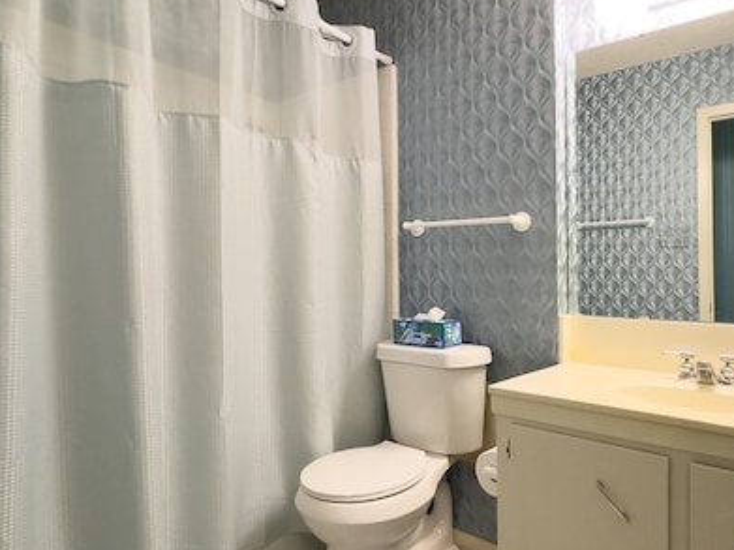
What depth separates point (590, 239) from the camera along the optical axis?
1.58 metres

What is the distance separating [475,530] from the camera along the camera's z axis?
175 cm

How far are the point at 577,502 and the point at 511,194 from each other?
1003mm

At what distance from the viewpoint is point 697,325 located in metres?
1.31

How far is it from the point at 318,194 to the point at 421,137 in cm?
50

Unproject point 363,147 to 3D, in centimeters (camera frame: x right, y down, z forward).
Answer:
(0, -46, 188)

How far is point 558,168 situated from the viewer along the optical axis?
5.16ft

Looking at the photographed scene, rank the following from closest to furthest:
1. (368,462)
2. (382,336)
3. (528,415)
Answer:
1. (528,415)
2. (368,462)
3. (382,336)

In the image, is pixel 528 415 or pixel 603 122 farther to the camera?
pixel 603 122

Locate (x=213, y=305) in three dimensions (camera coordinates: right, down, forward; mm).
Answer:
(-419, 89, 1478)

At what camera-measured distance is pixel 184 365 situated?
57.9 inches

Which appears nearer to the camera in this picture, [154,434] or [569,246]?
[154,434]

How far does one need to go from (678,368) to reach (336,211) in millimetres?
1229

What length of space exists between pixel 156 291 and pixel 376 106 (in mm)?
1034

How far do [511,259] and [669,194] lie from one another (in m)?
0.52

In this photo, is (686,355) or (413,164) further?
(413,164)

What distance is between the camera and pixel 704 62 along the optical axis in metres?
1.36

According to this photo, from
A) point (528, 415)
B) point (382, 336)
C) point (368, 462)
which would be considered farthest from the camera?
point (382, 336)

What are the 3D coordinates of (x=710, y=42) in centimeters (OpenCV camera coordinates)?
(99, -67, 135)

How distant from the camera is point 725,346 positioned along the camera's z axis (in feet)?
4.11

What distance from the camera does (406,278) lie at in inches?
78.9

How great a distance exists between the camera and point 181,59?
1.50m

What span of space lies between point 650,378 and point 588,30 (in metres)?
1.12
